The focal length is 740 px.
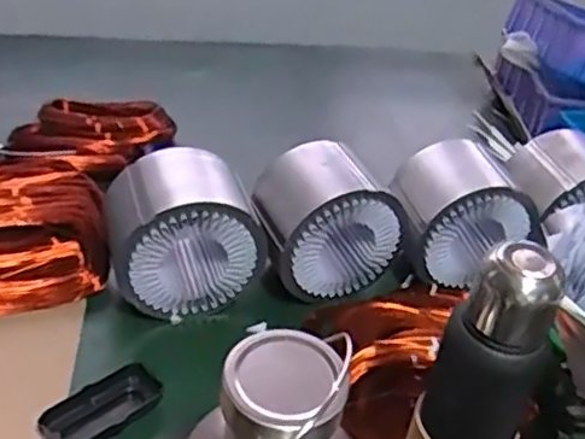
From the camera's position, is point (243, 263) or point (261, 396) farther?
point (243, 263)

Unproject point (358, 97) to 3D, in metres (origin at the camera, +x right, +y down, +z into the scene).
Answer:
(0.128, -0.236, 1.431)

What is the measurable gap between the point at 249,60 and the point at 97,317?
2.383 ft

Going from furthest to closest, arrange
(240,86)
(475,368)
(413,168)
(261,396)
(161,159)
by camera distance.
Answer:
(240,86) > (413,168) > (161,159) > (475,368) > (261,396)

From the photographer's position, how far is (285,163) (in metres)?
0.860

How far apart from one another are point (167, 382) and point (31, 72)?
2.433ft

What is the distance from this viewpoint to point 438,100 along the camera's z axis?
1.426 metres

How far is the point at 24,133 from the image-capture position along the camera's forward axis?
107.2 centimetres

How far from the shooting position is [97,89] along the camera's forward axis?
1314 mm

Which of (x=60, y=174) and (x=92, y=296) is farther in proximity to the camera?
(x=60, y=174)

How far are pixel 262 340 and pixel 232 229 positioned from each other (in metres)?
0.306

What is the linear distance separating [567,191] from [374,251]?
24.9 cm

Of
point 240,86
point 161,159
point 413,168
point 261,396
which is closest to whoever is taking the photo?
point 261,396

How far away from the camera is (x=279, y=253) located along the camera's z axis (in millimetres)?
814

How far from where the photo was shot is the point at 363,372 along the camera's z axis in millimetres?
743

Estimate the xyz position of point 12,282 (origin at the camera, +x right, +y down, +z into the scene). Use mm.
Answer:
(-306, 69, 832)

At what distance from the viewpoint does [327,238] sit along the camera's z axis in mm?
820

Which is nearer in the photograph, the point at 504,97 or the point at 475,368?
the point at 475,368

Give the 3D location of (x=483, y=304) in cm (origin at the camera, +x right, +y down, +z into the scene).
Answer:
(13.1, 5.8, 50.5)

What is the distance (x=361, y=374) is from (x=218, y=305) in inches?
7.63

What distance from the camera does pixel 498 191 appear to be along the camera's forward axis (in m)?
0.836

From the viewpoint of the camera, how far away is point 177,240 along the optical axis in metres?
0.769

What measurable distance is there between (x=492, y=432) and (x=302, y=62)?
1.006 meters
